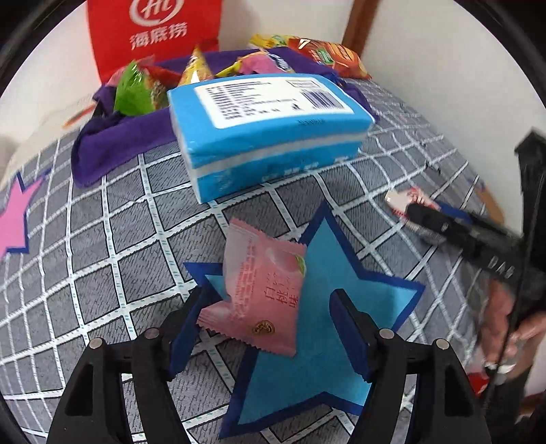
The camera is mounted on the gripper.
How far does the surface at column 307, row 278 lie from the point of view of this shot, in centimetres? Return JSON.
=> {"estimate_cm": 13.0}
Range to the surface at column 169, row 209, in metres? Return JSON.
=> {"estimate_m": 0.140}
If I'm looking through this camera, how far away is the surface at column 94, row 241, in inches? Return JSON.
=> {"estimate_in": 4.7}
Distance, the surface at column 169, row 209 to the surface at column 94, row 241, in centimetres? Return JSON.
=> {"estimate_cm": 6.9}
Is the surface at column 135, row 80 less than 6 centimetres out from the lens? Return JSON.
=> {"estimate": false}
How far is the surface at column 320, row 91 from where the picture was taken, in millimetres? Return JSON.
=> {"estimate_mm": 144}
